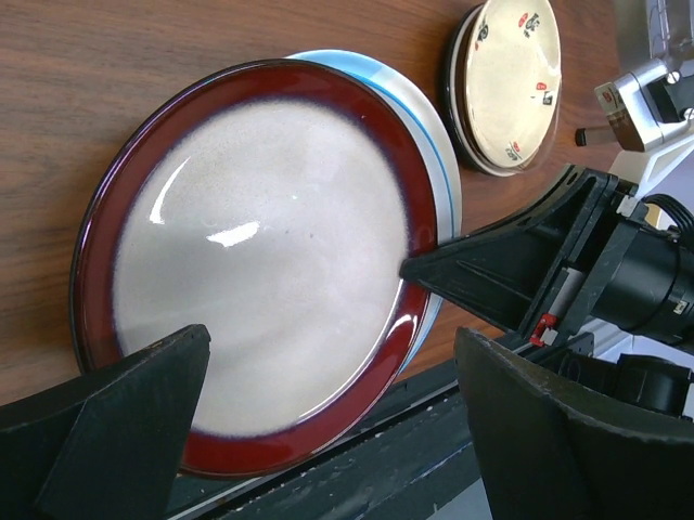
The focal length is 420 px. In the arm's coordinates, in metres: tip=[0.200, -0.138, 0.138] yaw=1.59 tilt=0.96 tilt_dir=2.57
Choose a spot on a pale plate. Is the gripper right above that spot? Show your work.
Pale plate: pixel (514, 54)
Going straight down, the gripper lands at: (236, 300)
Offset right in the image ≈ 0.280 m
Offset up in the image ≈ 0.194 m
Image right, in the arm's axes = (cos(yaw), sin(yaw)) = (cos(1.59), sin(1.59)) = (-0.019, 1.000)
Image up, in the arm's axes = (-sin(yaw), cos(yaw)) = (-1.000, -0.019)
Move = offset right × image right + offset up × image up = 0.280 × (-0.019, 1.000) + 0.194 × (-1.000, -0.019) = (-0.199, 0.276) m
New position = tip + move = (0.200, -0.138) + (-0.199, 0.276) = (0.001, 0.138) m
Distance to move = √((-0.199)² + 0.276²) = 0.340 m
Lined up (within 0.02 m)? 0.340 ≥ 0.02, so no
